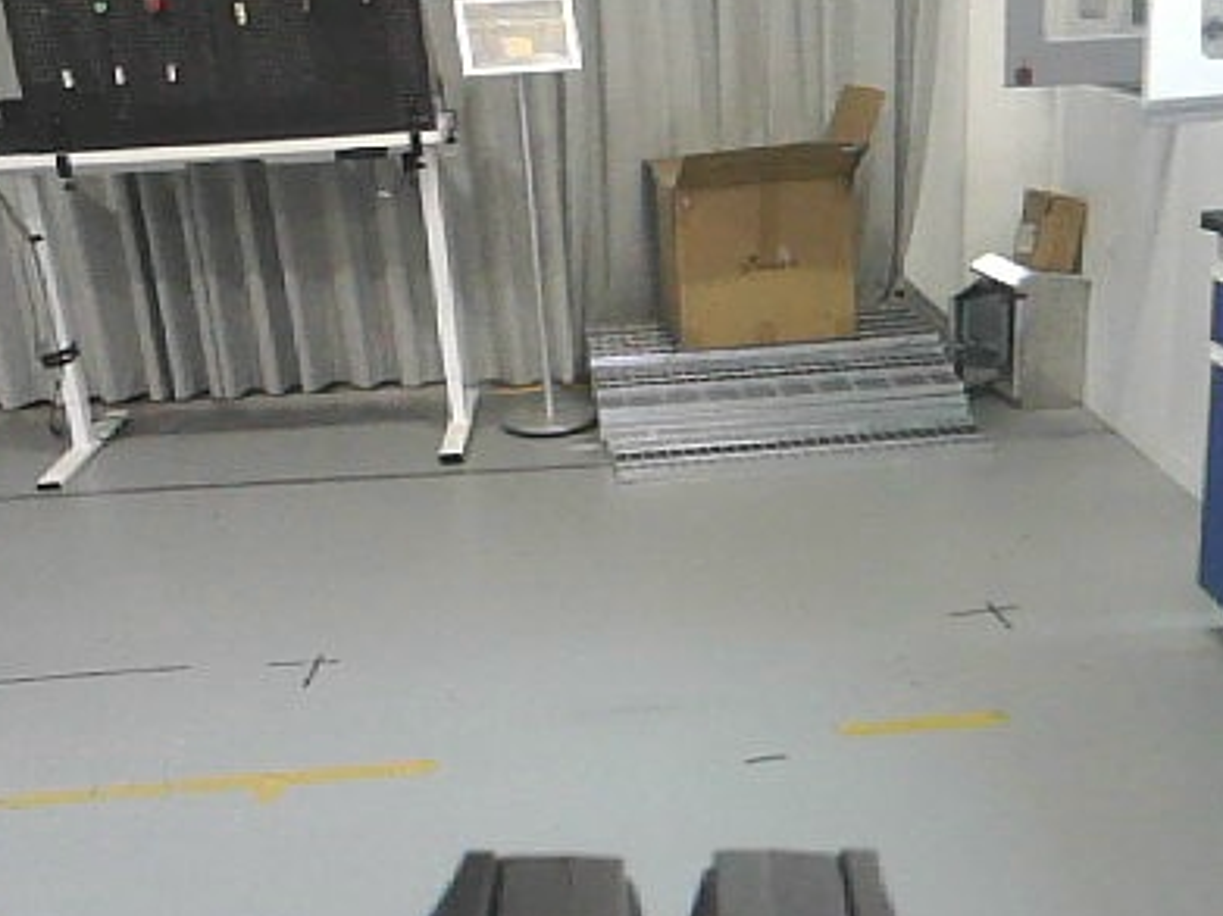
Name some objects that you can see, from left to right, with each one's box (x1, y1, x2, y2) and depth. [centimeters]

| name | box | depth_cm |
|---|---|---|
| metal ramp | [588, 303, 982, 481] | 382.2 |
| cardboard box | [647, 84, 885, 347] | 390.7 |
| cardboard box | [1013, 188, 1085, 275] | 395.8 |

